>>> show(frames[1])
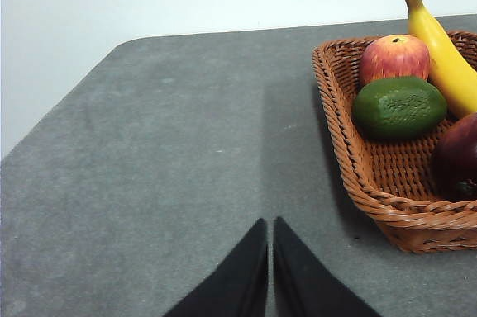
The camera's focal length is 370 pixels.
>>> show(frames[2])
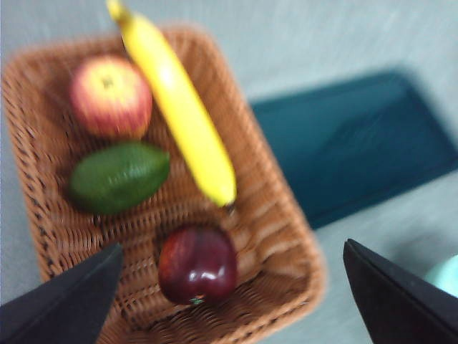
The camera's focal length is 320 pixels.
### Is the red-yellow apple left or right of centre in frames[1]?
Right.

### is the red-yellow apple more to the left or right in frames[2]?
Left.

